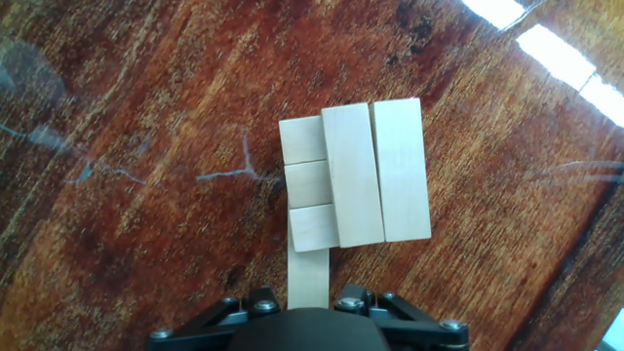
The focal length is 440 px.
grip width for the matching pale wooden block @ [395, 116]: 2.5 cm.
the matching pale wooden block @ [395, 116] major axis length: 7.5 cm.
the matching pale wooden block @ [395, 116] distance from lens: 23.5 cm.
